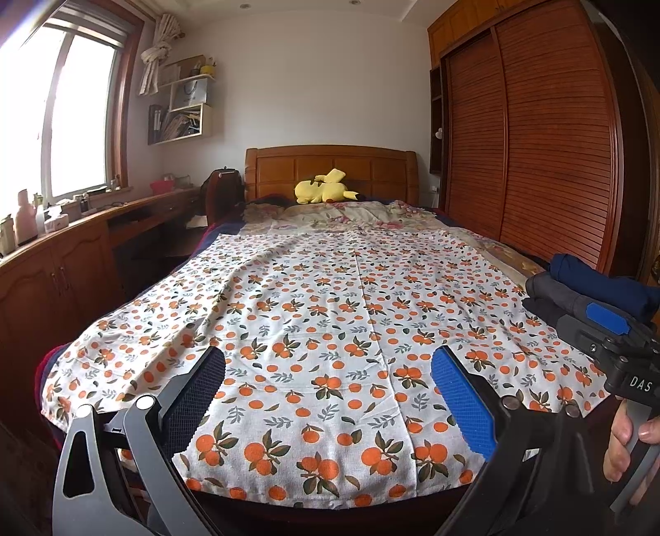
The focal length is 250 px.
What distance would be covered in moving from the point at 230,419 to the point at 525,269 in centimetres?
100.1

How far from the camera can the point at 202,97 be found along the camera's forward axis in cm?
154.3

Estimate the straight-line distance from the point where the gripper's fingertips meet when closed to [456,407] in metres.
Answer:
0.072

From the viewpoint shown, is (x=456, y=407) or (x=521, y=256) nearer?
(x=456, y=407)

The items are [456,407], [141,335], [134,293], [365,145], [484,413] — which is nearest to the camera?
[484,413]

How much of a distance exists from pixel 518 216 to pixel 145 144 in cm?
275.0

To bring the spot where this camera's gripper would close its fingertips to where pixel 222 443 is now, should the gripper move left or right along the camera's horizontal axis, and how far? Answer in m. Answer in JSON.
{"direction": "left", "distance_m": 0.133}

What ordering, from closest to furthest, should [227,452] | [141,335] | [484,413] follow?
[484,413], [227,452], [141,335]

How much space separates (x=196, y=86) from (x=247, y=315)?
2.166 m

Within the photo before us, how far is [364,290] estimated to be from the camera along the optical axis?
712mm

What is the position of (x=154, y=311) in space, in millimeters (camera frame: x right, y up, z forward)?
(-474, -94, 571)

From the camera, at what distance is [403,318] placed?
57.4 cm

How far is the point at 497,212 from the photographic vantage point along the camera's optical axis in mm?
1175

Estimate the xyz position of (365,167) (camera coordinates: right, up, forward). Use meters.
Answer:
(0.314, 0.940, 2.014)

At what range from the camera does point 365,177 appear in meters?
2.029

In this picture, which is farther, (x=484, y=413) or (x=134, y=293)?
(x=134, y=293)

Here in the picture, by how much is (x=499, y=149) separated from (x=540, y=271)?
2.618 feet

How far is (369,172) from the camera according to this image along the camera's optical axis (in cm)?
202.4

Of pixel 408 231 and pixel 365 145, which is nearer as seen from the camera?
pixel 408 231

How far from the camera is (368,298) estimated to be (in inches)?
26.43

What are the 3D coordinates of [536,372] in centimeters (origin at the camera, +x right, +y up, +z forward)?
(37.9, -17.3, 32.3)

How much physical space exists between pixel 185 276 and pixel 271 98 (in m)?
1.870

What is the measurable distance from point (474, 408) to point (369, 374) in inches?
13.99

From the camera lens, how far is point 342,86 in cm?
178.8

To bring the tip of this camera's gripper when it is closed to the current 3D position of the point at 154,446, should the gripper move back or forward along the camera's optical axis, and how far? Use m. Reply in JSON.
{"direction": "back", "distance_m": 0.085}

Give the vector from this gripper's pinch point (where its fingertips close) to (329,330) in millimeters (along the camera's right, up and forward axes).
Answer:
(2, -78, 401)

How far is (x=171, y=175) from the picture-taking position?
6.371ft
